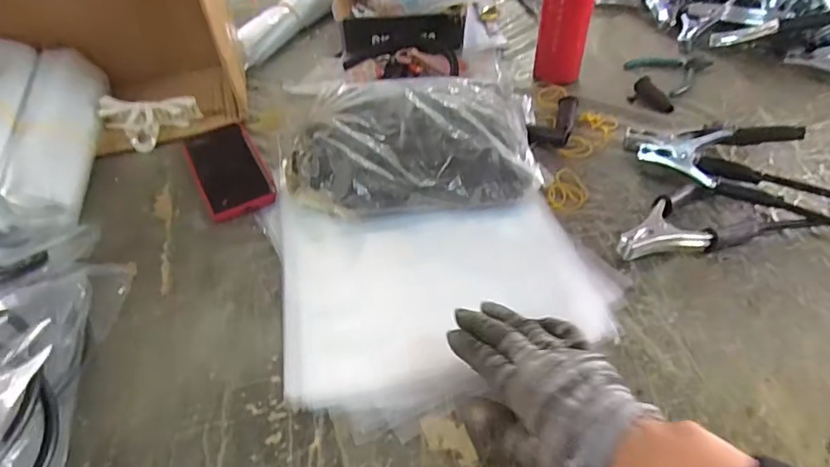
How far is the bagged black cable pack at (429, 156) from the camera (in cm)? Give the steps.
Opposite edges: (282, 156), (527, 138)
Real span parallel to the image plane ≈ 28.0 cm
Span in the image = √((527 - 282)² + (156 - 138)²) = 246 px
Focal length ≈ 500 px
Distance = focal length · real span / span in the image = 500 · 28.0 / 246 = 56.9 cm
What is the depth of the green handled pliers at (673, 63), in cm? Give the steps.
Opposite edges: (623, 66), (712, 64)
Real span parallel to the image plane ≈ 12.6 cm
Span in the image = √((712 - 623)² + (66 - 64)²) = 89 px
Distance = focal length · real span / span in the image = 500 · 12.6 / 89 = 70.8 cm
